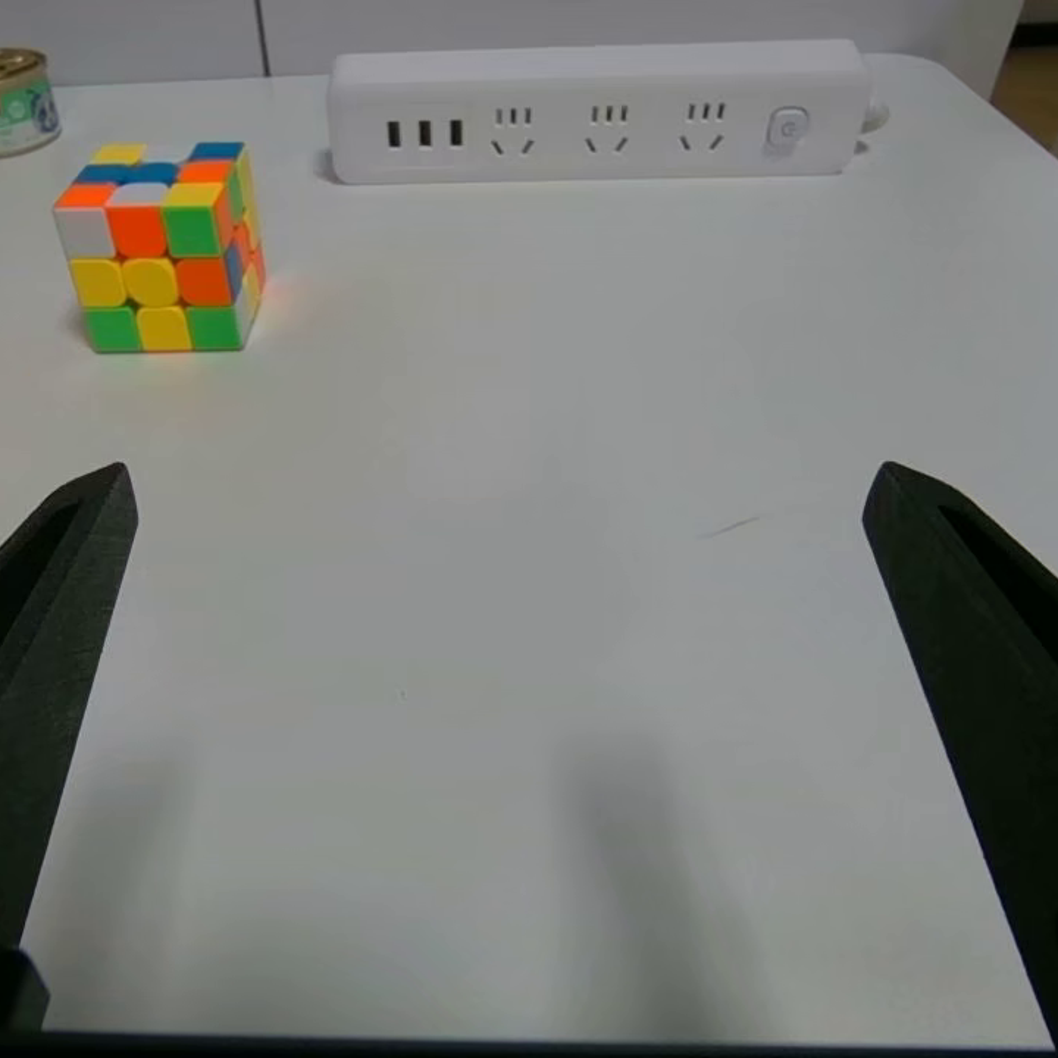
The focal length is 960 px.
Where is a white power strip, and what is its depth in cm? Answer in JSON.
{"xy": [594, 113], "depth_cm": 42.3}
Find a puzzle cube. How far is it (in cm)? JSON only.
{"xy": [159, 243], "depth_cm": 32.0}
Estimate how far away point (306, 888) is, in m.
0.197
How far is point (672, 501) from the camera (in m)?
0.279
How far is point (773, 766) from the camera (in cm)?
21.2
